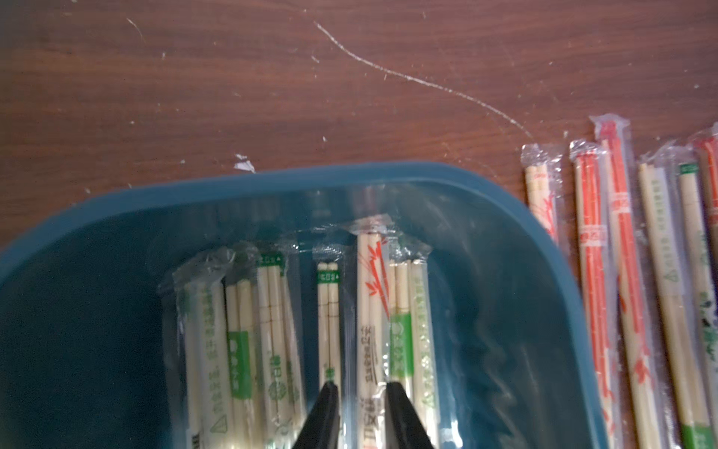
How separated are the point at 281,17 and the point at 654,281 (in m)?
0.266

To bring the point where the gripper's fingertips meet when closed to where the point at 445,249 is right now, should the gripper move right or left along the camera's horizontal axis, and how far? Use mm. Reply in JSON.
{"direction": "right", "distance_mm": 39}

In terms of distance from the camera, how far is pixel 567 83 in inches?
6.20

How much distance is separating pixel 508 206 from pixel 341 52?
12.1 cm

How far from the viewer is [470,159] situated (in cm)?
14.5

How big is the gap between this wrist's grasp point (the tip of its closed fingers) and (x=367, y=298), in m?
0.032

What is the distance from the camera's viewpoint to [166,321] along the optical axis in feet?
0.363

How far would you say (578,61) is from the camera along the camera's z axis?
160mm

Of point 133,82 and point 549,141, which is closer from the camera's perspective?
point 133,82

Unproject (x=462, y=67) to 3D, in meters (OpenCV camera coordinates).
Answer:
(0.060, -0.096, 0.148)

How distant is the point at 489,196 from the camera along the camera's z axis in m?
0.074

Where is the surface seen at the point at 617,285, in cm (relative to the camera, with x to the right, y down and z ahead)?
(15.7, 2.5, 15.3)

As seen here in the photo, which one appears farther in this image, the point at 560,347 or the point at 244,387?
the point at 244,387

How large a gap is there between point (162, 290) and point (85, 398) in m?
0.039

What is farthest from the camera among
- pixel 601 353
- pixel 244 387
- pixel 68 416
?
pixel 601 353

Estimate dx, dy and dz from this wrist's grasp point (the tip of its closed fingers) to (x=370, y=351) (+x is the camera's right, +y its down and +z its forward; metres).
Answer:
(0.005, -0.005, 0.016)

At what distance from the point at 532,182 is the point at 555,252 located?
0.297 feet

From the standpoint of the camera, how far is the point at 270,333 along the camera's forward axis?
4.34 inches

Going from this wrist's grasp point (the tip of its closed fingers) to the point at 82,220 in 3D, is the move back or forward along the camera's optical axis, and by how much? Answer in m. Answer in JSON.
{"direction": "back", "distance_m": 0.037}

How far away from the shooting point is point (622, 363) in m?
0.153

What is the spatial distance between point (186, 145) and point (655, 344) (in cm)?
29.0

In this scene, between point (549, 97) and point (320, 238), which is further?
point (549, 97)

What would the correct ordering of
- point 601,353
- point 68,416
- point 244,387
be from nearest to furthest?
point 68,416
point 244,387
point 601,353

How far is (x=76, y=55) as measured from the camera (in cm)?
12.1

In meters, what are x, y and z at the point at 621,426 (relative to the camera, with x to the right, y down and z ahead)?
(0.157, 0.103, 0.150)

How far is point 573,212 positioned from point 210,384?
206 millimetres

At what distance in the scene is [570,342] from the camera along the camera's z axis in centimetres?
7.6
